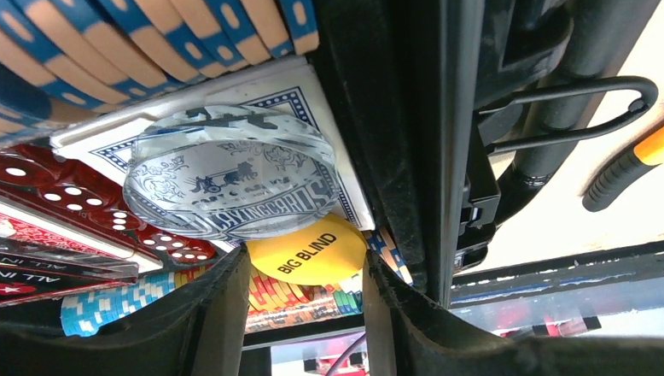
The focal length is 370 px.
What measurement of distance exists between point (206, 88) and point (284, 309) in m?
0.15

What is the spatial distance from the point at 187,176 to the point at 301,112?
0.111 feet

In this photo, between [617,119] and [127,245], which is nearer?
[617,119]

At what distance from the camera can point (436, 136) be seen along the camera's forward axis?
0.06 m

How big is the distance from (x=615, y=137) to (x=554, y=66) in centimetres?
14.3

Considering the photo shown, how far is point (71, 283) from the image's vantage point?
14.6 centimetres

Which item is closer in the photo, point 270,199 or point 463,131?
point 463,131

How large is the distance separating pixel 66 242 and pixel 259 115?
0.10 metres

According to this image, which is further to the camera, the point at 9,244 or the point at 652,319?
the point at 652,319

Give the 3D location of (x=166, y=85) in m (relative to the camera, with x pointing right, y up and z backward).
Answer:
(-0.024, 0.015, -0.053)

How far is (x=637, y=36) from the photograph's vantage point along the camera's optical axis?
0.09 metres

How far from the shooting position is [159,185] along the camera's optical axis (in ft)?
0.31

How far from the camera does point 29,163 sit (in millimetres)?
93

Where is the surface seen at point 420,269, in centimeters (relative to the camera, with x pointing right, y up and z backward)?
(2.8, -2.5, -11.5)

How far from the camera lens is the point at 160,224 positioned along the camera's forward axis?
0.357 ft

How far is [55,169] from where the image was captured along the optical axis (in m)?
0.10

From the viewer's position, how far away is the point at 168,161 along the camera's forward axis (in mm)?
87

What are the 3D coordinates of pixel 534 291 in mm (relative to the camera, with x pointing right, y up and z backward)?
(253, -129, -456)

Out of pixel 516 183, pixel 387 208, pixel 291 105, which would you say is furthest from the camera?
pixel 516 183

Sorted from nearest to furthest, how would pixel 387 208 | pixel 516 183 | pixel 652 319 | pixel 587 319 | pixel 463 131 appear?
pixel 463 131 → pixel 387 208 → pixel 516 183 → pixel 587 319 → pixel 652 319

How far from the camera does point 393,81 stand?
6.2 cm

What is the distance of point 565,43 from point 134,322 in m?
0.10

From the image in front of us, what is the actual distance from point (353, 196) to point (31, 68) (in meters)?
0.09
